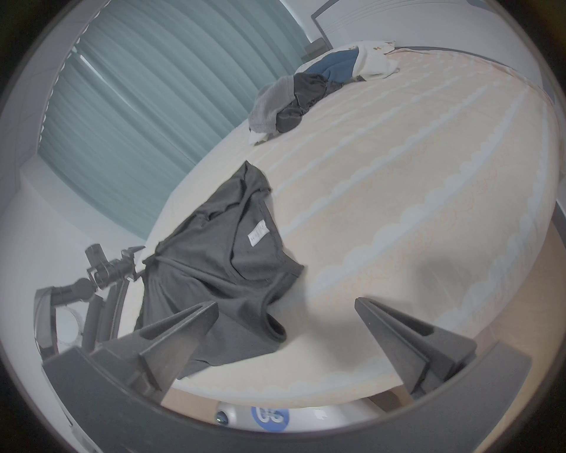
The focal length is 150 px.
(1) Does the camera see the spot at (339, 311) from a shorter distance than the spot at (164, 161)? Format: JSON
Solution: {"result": true}
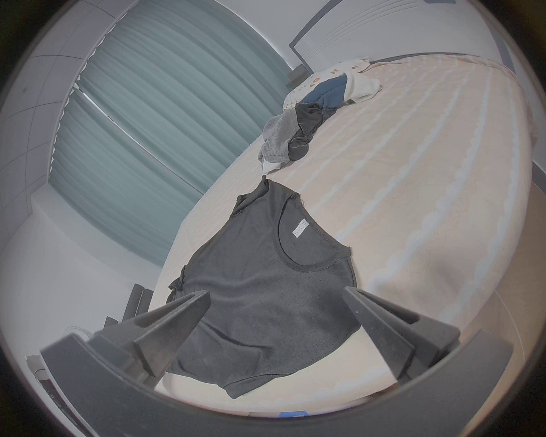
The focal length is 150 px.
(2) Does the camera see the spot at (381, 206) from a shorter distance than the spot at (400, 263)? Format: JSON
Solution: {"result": false}
